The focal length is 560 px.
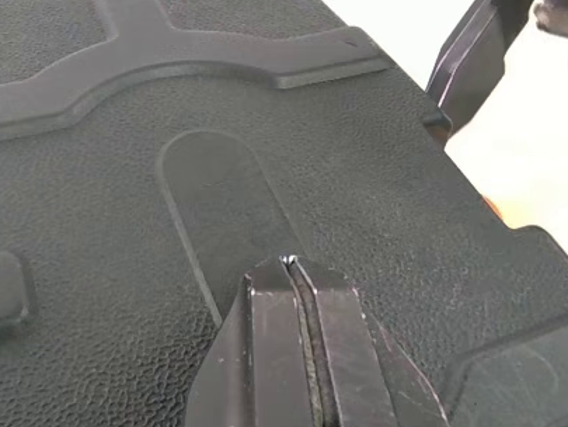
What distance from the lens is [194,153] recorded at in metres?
0.129

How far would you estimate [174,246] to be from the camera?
0.111m

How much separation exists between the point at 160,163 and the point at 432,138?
0.230 feet

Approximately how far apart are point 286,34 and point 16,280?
10.5cm

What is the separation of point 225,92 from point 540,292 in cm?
8.7

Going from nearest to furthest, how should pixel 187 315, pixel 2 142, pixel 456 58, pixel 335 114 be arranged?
pixel 187 315, pixel 2 142, pixel 335 114, pixel 456 58

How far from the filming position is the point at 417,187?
132 mm

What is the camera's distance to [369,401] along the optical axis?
6.1 centimetres

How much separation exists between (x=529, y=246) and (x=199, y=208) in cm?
7.2

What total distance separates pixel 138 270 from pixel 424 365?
5.6cm

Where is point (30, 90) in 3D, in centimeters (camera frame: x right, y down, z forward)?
(-6.1, -3.0, 13.2)

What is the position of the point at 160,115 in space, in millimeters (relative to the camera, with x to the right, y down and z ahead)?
(-30, -24, 135)

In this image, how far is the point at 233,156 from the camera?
0.130m

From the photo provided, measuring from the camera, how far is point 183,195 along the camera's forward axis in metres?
0.120

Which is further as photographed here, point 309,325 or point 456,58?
point 456,58

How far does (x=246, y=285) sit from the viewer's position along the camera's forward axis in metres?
0.083

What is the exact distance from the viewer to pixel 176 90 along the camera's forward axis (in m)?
0.143

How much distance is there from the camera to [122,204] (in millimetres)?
116

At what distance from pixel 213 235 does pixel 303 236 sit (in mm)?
19

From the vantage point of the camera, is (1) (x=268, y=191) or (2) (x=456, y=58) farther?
(2) (x=456, y=58)

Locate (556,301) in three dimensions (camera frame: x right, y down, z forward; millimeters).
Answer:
(56, 18, 117)

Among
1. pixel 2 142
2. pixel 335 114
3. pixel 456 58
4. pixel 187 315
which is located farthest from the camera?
pixel 456 58

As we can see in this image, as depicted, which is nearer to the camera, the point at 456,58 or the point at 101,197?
the point at 101,197
